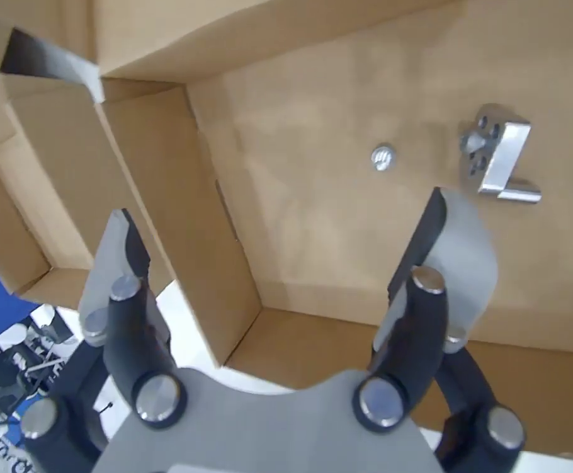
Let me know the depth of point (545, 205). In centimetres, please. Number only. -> 15.1
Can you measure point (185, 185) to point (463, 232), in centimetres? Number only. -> 16.3
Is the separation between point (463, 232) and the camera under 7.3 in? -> Yes.
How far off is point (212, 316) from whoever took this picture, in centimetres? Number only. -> 22.7
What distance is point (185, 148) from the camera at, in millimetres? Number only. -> 195
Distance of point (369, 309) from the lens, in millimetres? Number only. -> 232
